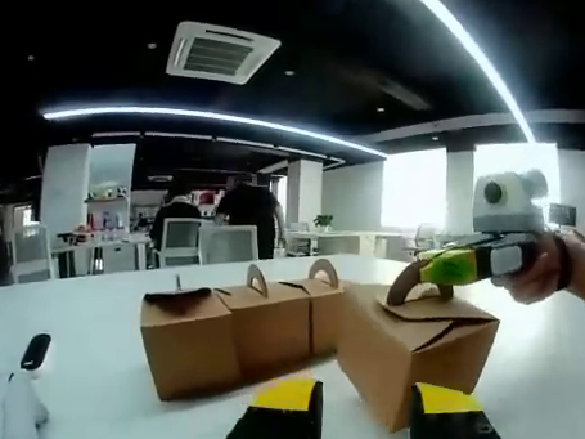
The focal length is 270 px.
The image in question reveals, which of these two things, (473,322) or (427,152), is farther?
(427,152)

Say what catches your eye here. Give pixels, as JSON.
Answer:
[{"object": "white worktop", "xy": [95, 406]}]

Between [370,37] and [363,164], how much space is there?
12.586ft

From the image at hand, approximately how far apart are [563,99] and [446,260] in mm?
3736

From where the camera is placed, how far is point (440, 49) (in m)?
1.965

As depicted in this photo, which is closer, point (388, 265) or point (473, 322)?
point (473, 322)

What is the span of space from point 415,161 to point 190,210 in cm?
409.1

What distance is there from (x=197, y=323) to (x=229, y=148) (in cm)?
562.8

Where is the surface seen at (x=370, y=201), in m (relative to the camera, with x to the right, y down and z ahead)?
(1.628, -0.394, 5.528)

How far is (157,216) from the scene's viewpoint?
2.471m

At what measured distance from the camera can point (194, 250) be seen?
2.636m

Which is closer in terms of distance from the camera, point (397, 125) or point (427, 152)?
point (397, 125)

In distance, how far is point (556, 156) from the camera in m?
2.659

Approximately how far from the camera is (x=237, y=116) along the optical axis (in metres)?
3.790

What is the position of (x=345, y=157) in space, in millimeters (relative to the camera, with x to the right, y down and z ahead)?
(1107, -1370, 5798)

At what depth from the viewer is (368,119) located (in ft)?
13.017

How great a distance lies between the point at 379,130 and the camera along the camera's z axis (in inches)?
174.11

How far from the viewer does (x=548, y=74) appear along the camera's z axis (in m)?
1.551
